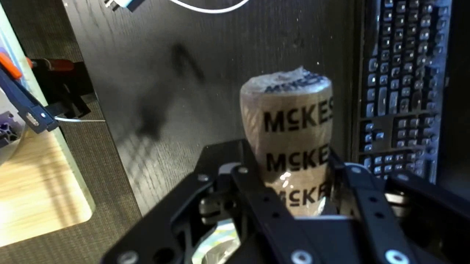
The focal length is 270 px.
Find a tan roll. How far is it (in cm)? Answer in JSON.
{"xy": [286, 98], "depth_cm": 11.8}
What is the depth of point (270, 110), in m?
0.12
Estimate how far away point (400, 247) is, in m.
0.07
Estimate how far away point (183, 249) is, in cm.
9.6
